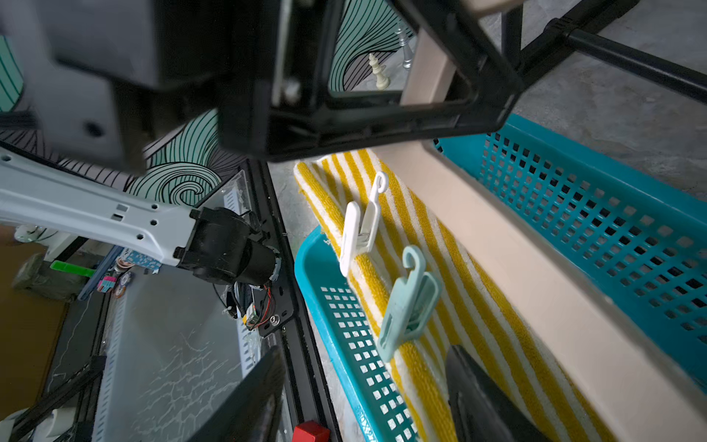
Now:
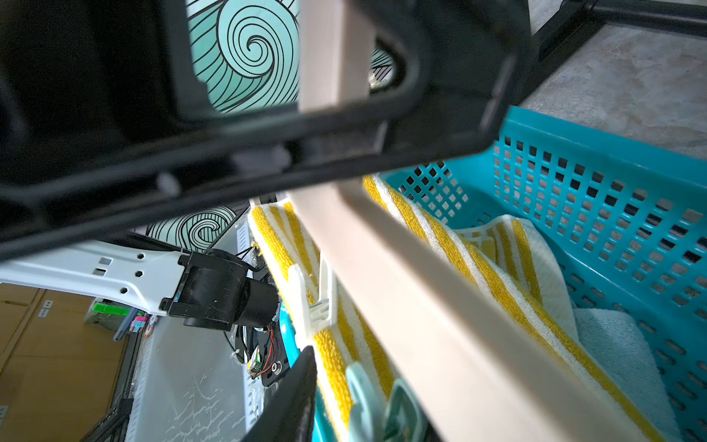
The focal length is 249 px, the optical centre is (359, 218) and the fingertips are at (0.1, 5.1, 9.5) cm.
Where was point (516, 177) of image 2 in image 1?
[499, 166]
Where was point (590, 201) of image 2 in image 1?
[551, 189]
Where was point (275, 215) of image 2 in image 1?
[317, 170]
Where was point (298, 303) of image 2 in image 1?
[350, 230]
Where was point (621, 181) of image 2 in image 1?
[574, 176]
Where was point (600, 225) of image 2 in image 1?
[556, 207]
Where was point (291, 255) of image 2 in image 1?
[335, 202]
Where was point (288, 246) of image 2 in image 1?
[331, 195]
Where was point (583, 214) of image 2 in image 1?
[545, 199]
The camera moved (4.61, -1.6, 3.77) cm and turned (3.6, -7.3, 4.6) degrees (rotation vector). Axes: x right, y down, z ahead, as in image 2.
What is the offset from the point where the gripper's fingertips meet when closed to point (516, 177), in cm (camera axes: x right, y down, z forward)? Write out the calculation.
In image 1: (499, 166)
Lens distortion: small
Without the rotation = (499, 166) rotated by (-3.6, 7.3, -4.6) degrees = (537, 165)
Disparity in x = 537 - 516 = 21 px
Pixels from centre = 537 - 359 = 178 px
Depth = (focal length * move right - pixels from centre * move ahead) / disparity = (249 * 4.61 - 178 * 3.77) / 21 = (1147.89 - 671.06) / 21 = 476.83 / 21 = 22.7 cm
Right of the camera ~ 14.2 cm
Down from the camera ~ -3.5 cm
Offset = (right, down, depth) - fingertips = (14.2, -3.5, 22.7) - (0.1, 5.1, 9.5) = (14.1, -8.6, 13.2) cm
Between the fingers? no
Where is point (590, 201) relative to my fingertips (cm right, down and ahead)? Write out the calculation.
In image 1: (551, 189)
Lens distortion: small, but non-square pixels can throw off triangulation
Depth ~ 17.4 cm
Right of the camera = (x - centre x) * depth / focal length = (590 - 359) * 17.4 / 249 = 16.1 cm
Down from the camera = (y - centre y) * depth / focal length = (201 - 218) * 17.4 / 249 = -1.2 cm
Offset = (right, down, depth) - fingertips = (16.1, -1.2, 17.4) - (0.1, 5.1, 9.5) = (16.0, -6.3, 7.9) cm
Between the fingers? no
